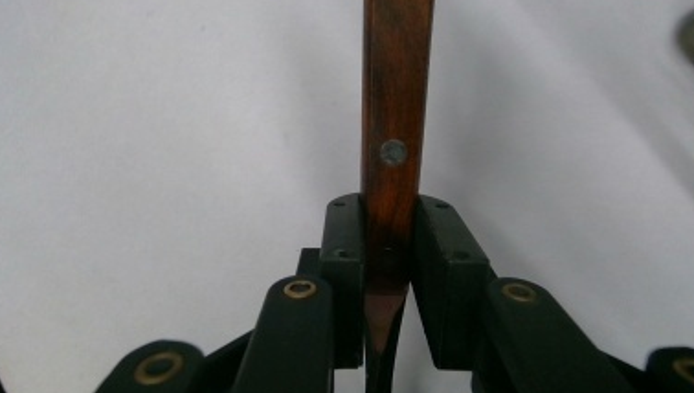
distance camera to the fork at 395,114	0.084 metres
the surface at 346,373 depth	0.129 metres
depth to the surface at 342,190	0.140 metres
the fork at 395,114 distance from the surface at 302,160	0.064 metres
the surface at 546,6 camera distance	0.143 metres
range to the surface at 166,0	0.155 metres
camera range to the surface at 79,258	0.144 metres
